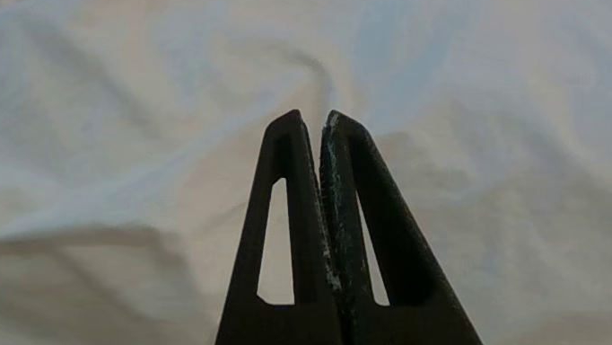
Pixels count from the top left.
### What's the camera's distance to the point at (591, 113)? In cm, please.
33.3

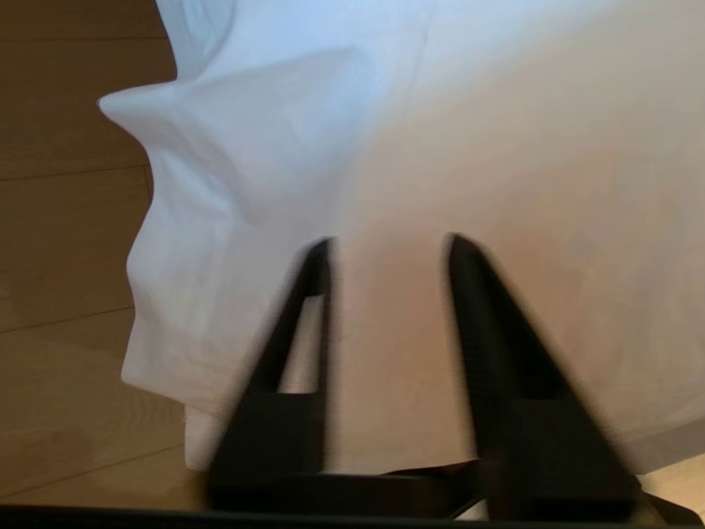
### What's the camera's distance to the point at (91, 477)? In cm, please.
60.9

